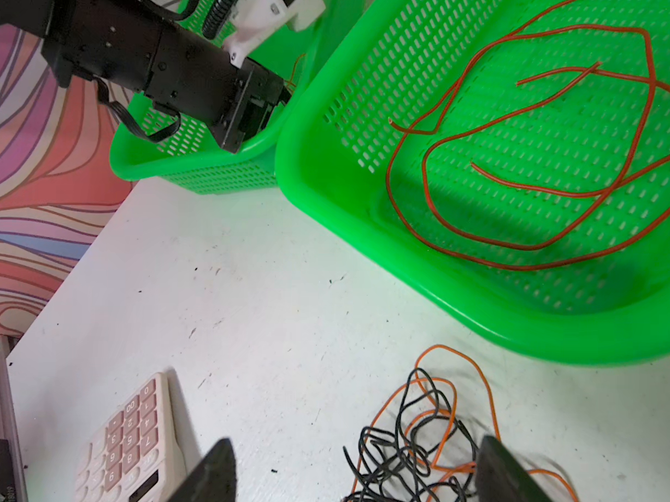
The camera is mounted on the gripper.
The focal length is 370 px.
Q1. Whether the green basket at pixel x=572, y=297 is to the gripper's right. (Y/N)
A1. Y

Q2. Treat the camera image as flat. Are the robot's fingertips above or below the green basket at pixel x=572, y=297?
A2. below

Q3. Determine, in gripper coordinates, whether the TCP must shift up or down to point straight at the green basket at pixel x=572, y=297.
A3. down

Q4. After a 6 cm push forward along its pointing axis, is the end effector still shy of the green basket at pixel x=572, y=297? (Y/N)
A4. Y

